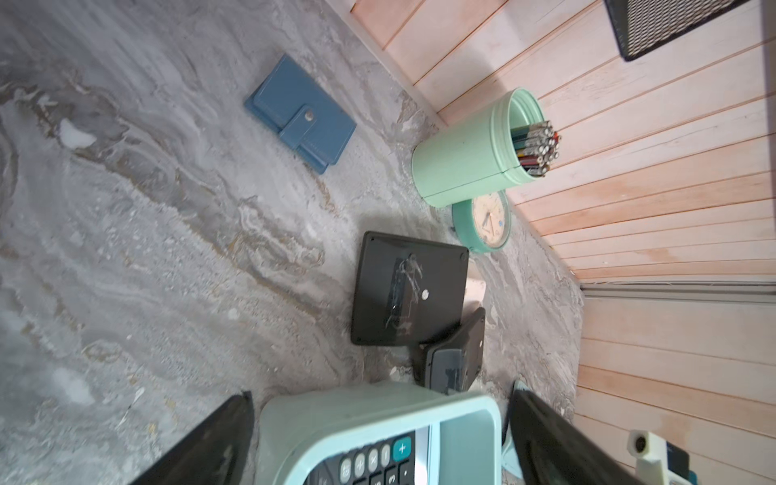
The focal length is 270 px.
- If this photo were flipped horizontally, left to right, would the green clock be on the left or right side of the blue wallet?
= left
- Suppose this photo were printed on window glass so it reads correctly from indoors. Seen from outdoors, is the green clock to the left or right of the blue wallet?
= left
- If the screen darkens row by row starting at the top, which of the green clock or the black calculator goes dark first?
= the green clock
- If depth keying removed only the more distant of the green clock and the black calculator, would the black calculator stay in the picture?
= yes
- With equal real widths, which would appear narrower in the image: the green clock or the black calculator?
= the green clock
